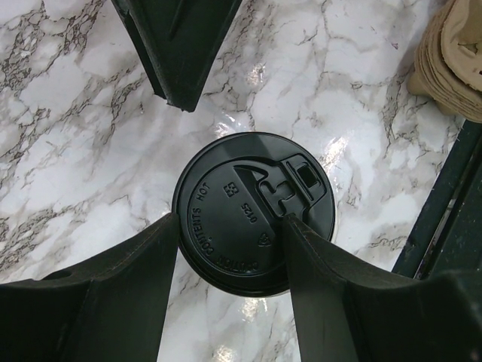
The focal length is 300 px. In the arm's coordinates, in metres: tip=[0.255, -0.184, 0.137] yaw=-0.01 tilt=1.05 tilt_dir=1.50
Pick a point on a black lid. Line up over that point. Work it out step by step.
Black lid: pixel (251, 179)
Going straight down, the gripper lands at: (230, 221)
Error right in the image ≈ 0.012 m
Error up in the image ≈ 0.022 m
Image right, in the arm's axes = (cos(yaw), sin(yaw)) = (cos(-0.01), sin(-0.01)) = (1.000, -0.010)
Image up, in the arm's axes = (-sin(yaw), cos(yaw)) = (0.010, 1.000)
Move = error right × image right + error up × image up = 0.012 × (1.000, -0.010) + 0.022 × (0.010, 1.000) = (0.012, 0.022) m
Goal = tip + move = (0.255, -0.184) + (0.012, 0.022) = (0.267, -0.162) m
Distance to move = √(0.012² + 0.022²) = 0.025 m
Lined up before moving (within 0.02 m)? 0.025 ≥ 0.02, so no
